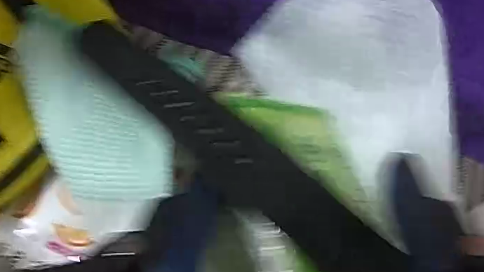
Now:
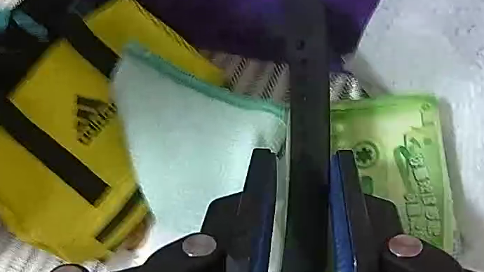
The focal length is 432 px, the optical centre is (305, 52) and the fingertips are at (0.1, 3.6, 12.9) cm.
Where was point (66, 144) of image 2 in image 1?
out of view
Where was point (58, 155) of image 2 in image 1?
out of view
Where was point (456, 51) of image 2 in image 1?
[363, 58]
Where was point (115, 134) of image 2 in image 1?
[17, 84]
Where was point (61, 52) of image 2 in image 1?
out of view
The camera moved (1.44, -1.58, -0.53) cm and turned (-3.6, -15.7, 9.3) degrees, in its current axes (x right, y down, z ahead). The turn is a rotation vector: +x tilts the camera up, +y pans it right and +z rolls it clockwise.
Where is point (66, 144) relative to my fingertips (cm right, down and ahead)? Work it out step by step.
Match in image 1: out of view, so can't triangulate
Estimated depth ≈ 14.7 cm
Right of the camera ≈ -9.3 cm
Down from the camera ≈ 3.6 cm
Offset = (right, down, depth) - fingertips = (-9.3, 3.6, 14.7) - (0.1, 3.6, 12.9) = (-9.4, 0.0, 1.8) cm
Between the fingers? no
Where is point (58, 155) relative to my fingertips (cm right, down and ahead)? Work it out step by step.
Match in image 1: out of view, so can't triangulate
Estimated depth ≈ 14.3 cm
Right of the camera ≈ -9.5 cm
Down from the camera ≈ 3.9 cm
Offset = (right, down, depth) - fingertips = (-9.5, 3.9, 14.3) - (0.1, 3.6, 12.9) = (-9.6, 0.3, 1.4) cm
Between the fingers? no
